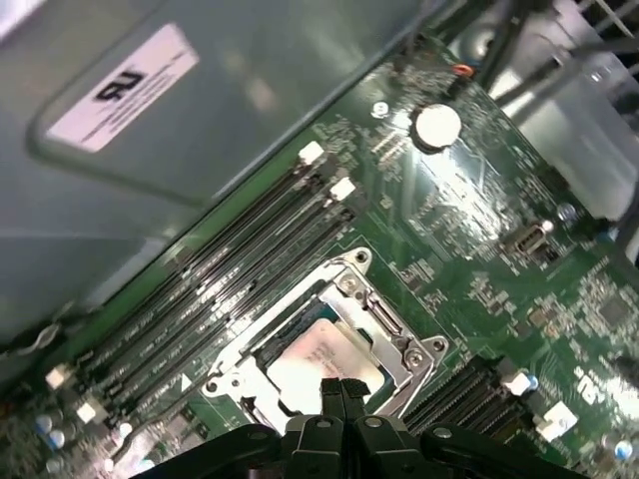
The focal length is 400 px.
The Euclidean distance from the surface at <371, 213> to the cpu cover located at <385, 345> measures 6.2 cm.
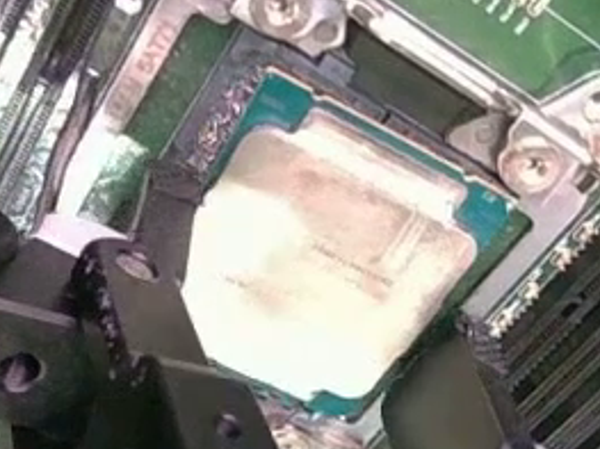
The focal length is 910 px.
The Euclidean distance from the surface at <83, 165> to the cpu located at <334, 251> measures 4.3 cm.
